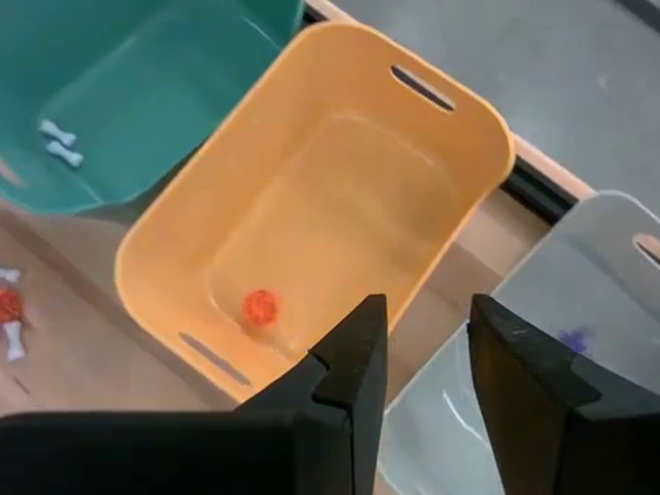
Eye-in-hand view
Query: The gripper needs to line up with the grey bin located at (633, 330); what side-to-side move does that take?
Result: 15.3 centimetres right
Query: If the end effector should aim straight at the white bone located at (58, 134), what in-plane move is needed?
Result: 24.8 centimetres left, 1.9 centimetres up
Query: Measure the gap from the fingertips to the orange bin located at (314, 206).
Result: 21.7 centimetres
Query: In the tool frame, what's the up-or-down component of the offset to the grey bin located at (633, 330) from the tool axis?
Result: 10.6 centimetres down
Query: Is 30 centimetres more than the distance from the fingertips to the orange trinket located at (261, 305)? (yes/no)
Result: yes
Query: Estimate how far from the lens the white bone located at (58, 134) is.
Result: 31.1 centimetres
